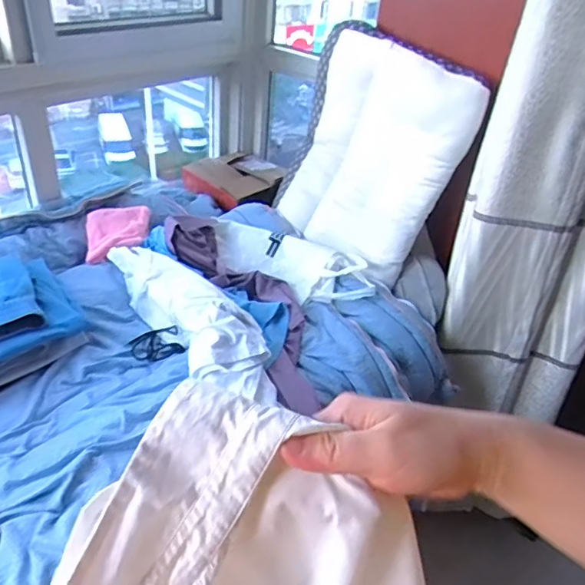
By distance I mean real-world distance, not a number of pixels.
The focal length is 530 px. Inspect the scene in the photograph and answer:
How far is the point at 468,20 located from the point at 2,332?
3.597ft

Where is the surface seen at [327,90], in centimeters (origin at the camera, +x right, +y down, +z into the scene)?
(8.6, -49.6, 131.0)

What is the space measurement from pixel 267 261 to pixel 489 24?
68.6cm

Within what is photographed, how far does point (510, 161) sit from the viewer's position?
1067 millimetres

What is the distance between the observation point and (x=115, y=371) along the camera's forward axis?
1025mm

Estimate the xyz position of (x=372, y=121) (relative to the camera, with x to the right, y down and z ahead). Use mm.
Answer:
(191, -407, 1276)

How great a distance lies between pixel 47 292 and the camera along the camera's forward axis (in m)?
1.048

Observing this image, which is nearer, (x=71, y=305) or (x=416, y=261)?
(x=71, y=305)

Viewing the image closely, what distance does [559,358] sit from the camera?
1.325 meters

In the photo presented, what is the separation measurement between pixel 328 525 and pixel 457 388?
1044 millimetres

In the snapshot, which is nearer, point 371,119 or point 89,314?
point 89,314

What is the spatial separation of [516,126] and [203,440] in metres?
0.963

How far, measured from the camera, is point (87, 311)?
1.079 metres

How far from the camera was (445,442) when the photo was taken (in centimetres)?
28.6

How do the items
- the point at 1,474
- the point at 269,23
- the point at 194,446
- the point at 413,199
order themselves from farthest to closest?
the point at 269,23 → the point at 413,199 → the point at 1,474 → the point at 194,446

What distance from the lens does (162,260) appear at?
1173mm

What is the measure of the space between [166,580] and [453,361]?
1.208m

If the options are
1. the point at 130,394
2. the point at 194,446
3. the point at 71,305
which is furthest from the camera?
the point at 71,305

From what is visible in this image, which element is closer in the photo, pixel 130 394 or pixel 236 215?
pixel 130 394

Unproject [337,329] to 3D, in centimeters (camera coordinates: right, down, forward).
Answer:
(9.6, 8.0, 114.7)

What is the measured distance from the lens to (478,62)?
3.705 ft

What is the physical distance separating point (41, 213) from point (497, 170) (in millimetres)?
1057

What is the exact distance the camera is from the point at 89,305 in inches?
42.93
